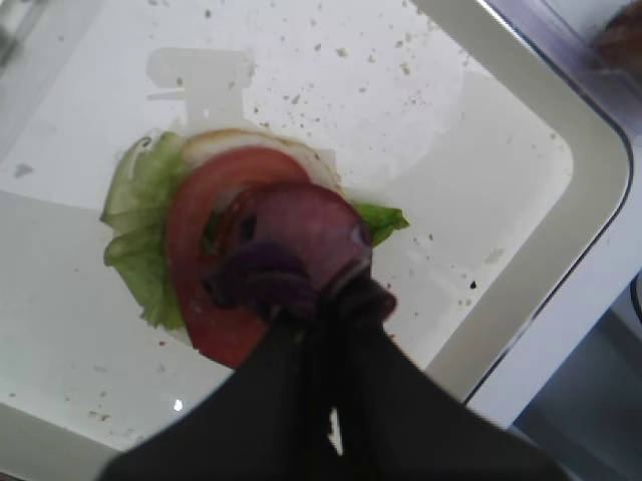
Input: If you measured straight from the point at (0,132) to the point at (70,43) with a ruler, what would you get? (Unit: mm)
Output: 41 millimeters
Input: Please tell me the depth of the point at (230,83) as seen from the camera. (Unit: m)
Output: 0.190 meters
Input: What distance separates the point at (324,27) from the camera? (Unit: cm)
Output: 19.2 centimeters
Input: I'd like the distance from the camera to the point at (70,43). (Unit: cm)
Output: 17.6 centimeters
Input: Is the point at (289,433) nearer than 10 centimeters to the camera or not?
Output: yes
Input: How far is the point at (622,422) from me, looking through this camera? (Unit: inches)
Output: 14.8 inches
